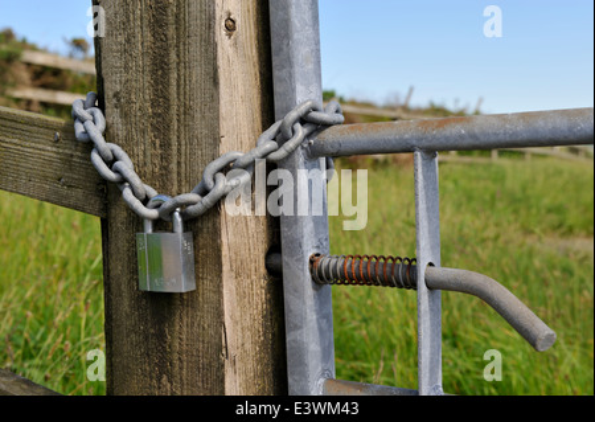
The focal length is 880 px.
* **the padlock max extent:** 7.3 centimeters.
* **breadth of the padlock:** 5.1 centimeters.
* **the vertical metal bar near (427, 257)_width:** 1.9 centimeters.
